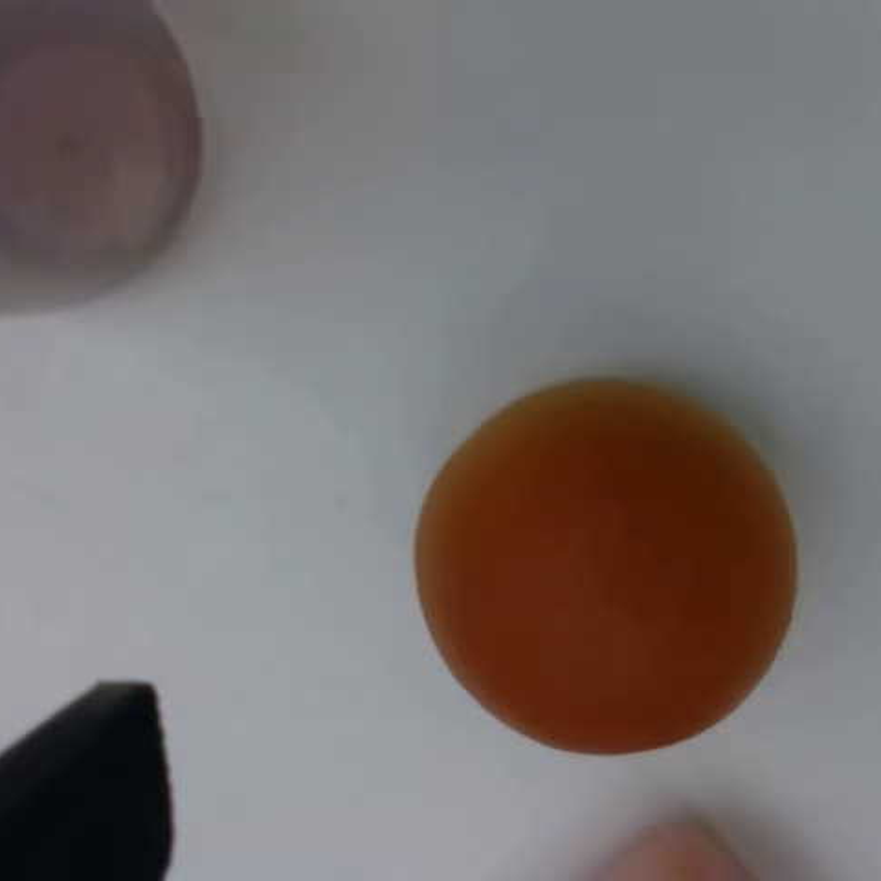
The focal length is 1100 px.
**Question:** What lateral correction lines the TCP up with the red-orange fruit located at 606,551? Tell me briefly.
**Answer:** Around 0.7 centimetres right.

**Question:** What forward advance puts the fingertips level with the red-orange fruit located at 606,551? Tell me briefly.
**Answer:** 6.8 centimetres from the fingertips.

